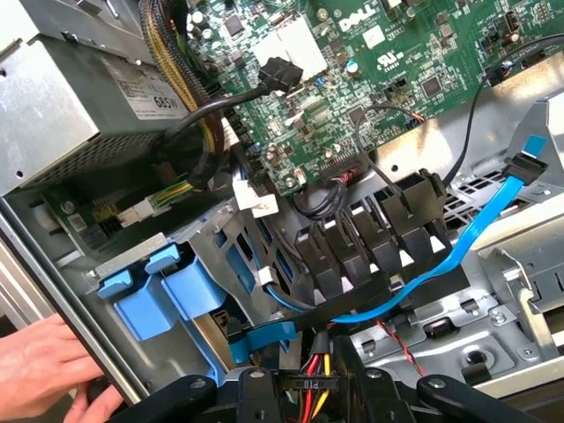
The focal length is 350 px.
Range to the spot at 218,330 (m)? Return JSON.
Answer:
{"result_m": 0.186}
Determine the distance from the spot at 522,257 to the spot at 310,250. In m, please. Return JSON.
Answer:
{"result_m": 0.129}
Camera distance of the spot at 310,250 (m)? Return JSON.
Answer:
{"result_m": 0.229}
